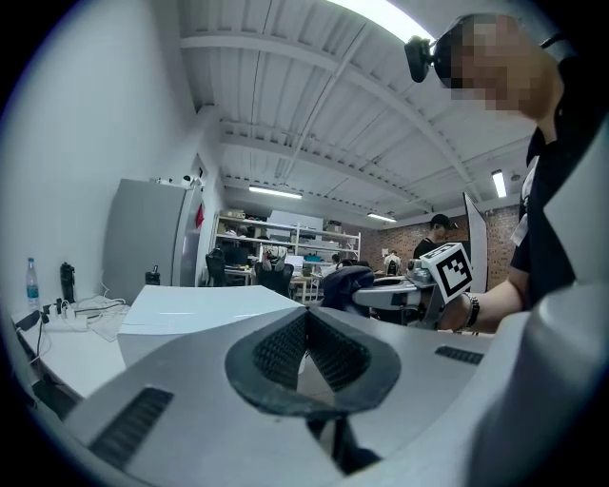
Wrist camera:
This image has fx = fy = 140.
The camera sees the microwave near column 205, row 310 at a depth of 0.3 meters.
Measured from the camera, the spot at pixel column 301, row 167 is 2.8 meters away.
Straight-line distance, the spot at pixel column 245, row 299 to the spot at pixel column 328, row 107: 2.1 meters.
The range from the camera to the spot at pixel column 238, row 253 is 2.9 meters.
